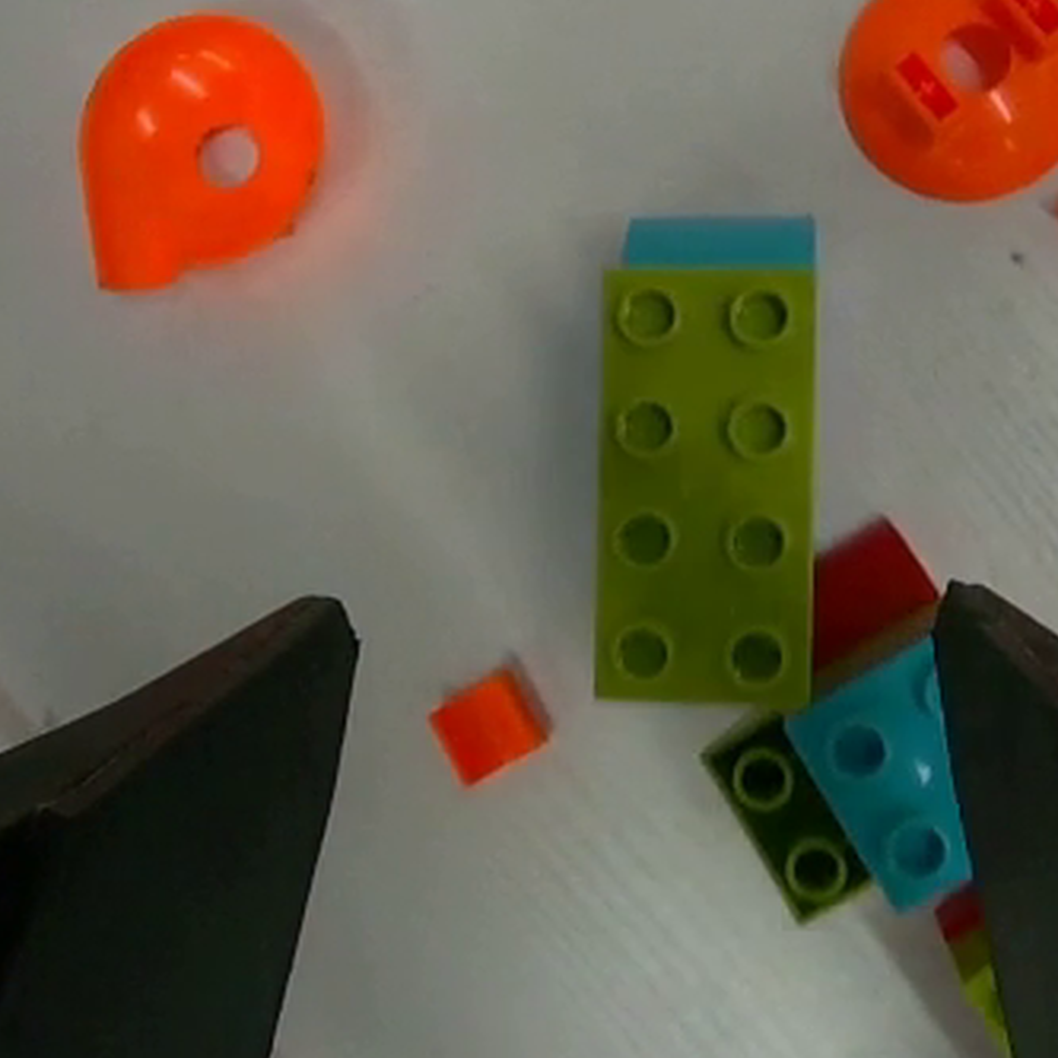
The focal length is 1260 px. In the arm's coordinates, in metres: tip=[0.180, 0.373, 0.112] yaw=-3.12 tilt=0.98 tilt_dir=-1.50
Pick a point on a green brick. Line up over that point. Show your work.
Green brick: pixel (703, 503)
Going straight down, the gripper lands at: (665, 613)
Offset right in the picture ~ 0.005 m
Offset up in the picture ~ 0.015 m
Picture right, in the arm's axes = (cos(yaw), sin(yaw)) = (cos(-3.12), sin(-3.12)) = (-1.000, -0.022)
Picture up, in the arm's axes = (-sin(yaw), cos(yaw)) = (0.022, -1.000)
Move = offset right * picture right + offset up * picture up = 0.005 * (-1.000, -0.022) + 0.015 * (0.022, -1.000) = (-0.005, -0.015) m
Goal = tip + move = (0.180, 0.373) + (-0.005, -0.015) = (0.175, 0.358) m
Distance to move = sqrt((-0.005)**2 + (-0.015)**2) = 0.016 m
Lined up to begin with (within 0.02 m)? 0.016 < 0.02, so yes
